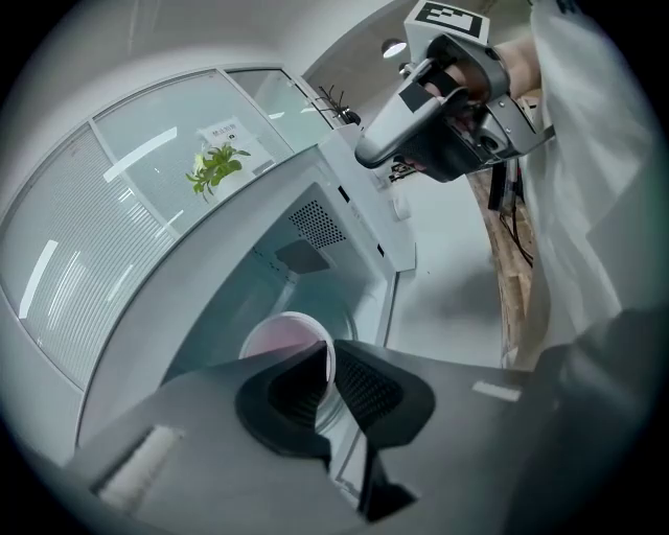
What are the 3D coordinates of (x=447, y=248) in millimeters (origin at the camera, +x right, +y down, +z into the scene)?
(223, -32, 262)

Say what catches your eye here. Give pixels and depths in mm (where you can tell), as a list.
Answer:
- open microwave (350, 199): 199 mm
- cup (278, 341)

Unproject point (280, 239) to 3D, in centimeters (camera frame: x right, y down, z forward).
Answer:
(-8.9, -4.3, 26.3)

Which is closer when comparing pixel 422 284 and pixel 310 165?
pixel 310 165

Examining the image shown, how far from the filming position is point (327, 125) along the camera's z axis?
1.61 m

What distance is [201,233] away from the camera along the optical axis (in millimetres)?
74

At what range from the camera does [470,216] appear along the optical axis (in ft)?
0.88

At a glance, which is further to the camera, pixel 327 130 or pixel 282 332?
pixel 327 130

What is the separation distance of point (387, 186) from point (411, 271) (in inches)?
6.30

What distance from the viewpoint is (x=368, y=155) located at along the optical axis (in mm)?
118

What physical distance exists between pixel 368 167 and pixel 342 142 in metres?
0.06

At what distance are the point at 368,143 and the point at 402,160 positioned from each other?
0.179 feet

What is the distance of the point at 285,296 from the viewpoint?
1.219 feet

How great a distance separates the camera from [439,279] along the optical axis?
0.24 meters

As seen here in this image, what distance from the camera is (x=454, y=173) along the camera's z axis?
124 mm

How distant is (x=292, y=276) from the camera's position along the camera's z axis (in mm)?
355

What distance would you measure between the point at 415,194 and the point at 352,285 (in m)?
0.38

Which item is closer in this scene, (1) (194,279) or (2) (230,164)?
(1) (194,279)
